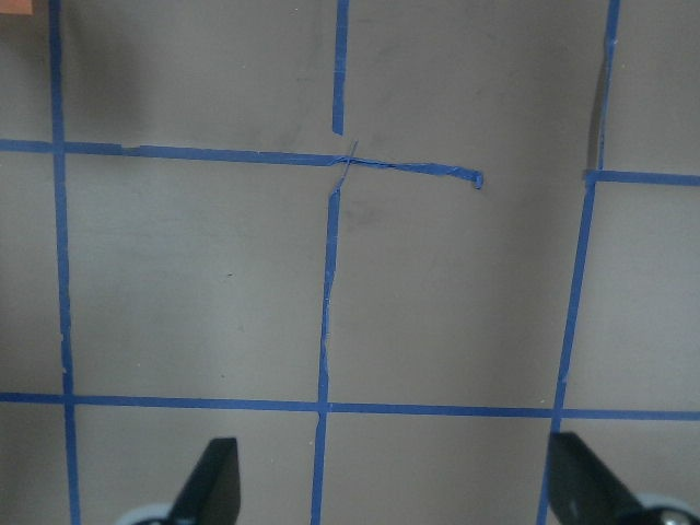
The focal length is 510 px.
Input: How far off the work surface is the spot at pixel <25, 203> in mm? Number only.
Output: 0
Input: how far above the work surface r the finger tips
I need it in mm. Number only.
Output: 322
